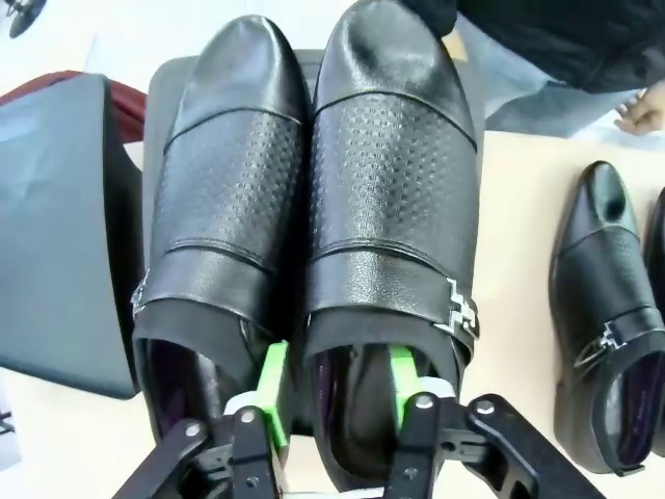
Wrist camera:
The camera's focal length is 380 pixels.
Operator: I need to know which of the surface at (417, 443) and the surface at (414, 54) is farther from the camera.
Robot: the surface at (414, 54)
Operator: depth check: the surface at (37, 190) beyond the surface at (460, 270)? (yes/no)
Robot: yes
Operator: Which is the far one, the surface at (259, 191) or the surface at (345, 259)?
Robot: the surface at (259, 191)
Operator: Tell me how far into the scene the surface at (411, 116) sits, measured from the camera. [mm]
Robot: 150 mm
